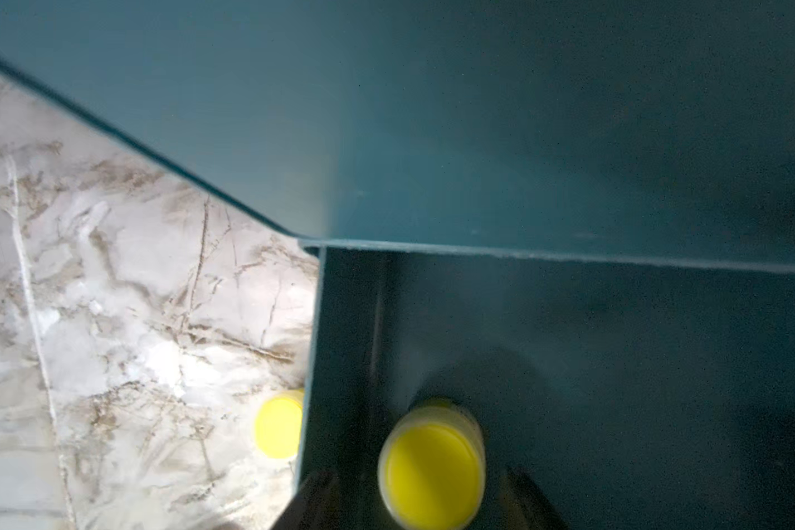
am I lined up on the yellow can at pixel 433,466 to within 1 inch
yes
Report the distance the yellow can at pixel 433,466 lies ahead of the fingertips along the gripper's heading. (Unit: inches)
about 0.6 inches
